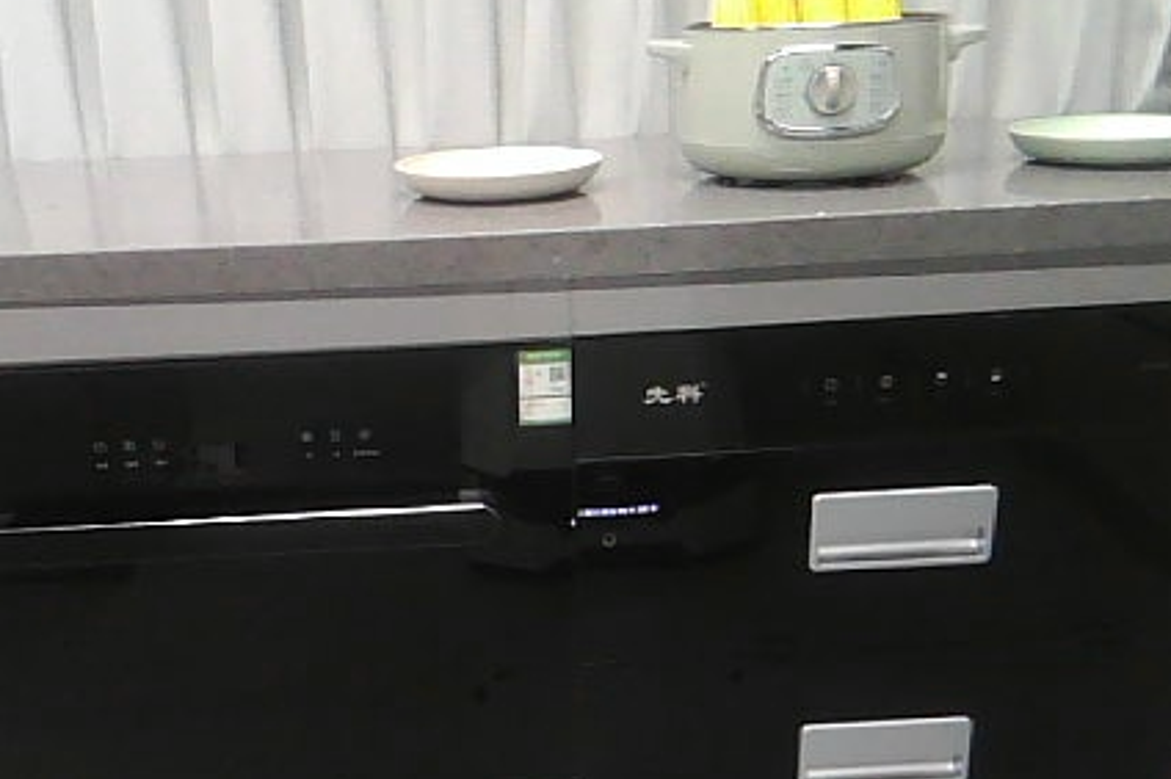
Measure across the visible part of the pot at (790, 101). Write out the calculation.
Physical size ≈ 23.3 cm
Edges: (678, 107), (945, 93)
Apparent size = √((945 − 678)² + (107 − 93)²) = 267 px
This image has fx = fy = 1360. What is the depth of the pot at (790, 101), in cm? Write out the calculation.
Distance from the camera = focal length × physical size ÷ apparent size = 1360 × 23.3 ÷ 267 = 118.7 cm
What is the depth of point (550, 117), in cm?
165.2
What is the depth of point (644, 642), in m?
1.247
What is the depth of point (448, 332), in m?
1.115
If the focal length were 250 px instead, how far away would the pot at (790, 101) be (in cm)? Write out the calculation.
Distance from the camera = focal length × physical size ÷ apparent size = 250 × 23.3 ÷ 267 = 21.8 cm
